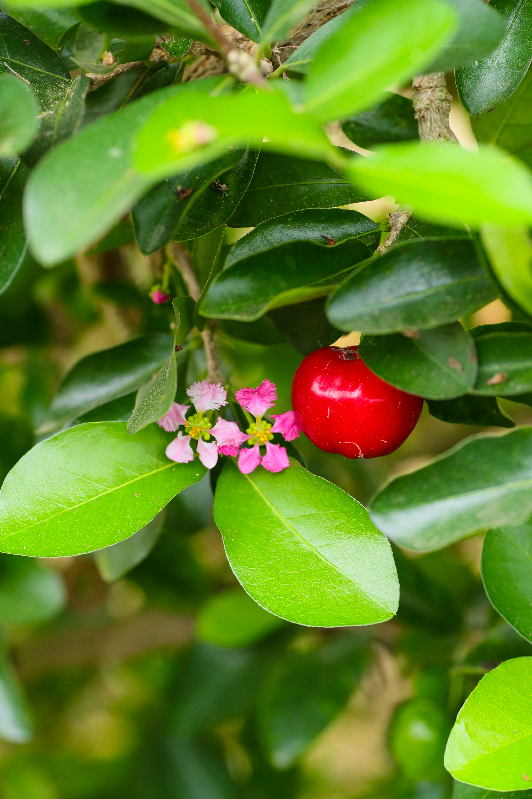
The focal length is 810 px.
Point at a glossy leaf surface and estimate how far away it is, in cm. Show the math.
Pixel: (304, 548)
Edge pixels: (218, 481), (392, 615)
Span in pixels = √((392 - 218)² + (615 - 481)²) = 220 px
Physical span ≈ 3.7 cm
Depth = focal length × physical span / span in pixels = 810 × 3.7 / 220 = 13.6 cm
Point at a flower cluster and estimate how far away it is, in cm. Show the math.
Pixel: (229, 429)
Edge pixels: (157, 423), (297, 434)
Span in pixels = √((297 - 157)² + (434 - 423)²) = 140 px
Physical span ≈ 2.6 cm
Depth = focal length × physical span / span in pixels = 810 × 2.6 / 140 = 15.0 cm
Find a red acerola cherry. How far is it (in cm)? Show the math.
Pixel: (351, 406)
Edge pixels: (295, 374), (405, 438)
Span in pixels = √((405 - 295)² + (438 - 374)²) = 127 px
Physical span ≈ 2.3 cm
Depth = focal length × physical span / span in pixels = 810 × 2.3 / 127 = 14.7 cm
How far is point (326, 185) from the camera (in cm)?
15.5
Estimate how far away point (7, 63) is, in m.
0.142
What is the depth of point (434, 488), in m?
0.119
